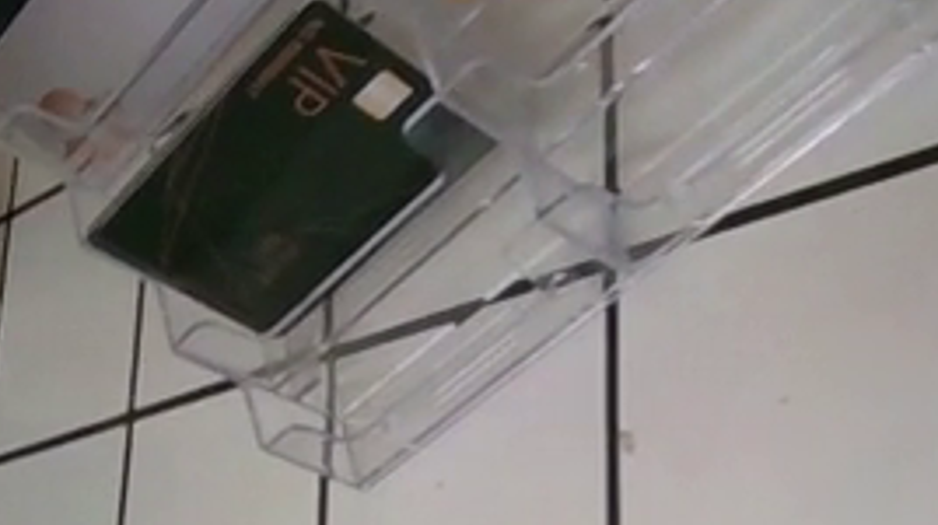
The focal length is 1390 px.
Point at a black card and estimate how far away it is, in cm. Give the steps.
Position in the image: (271, 162)
Endpoints: (205, 110), (361, 261)
Apparent size = sqrt((361 - 205)^2 + (261 - 110)^2) = 217 px
Physical size: about 4.9 cm
Distance from the camera = focal length * physical size / apparent size = 1390 * 4.9 / 217 = 31.4 cm
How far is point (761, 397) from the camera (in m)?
0.283
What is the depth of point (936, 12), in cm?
27.3
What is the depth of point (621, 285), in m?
0.314
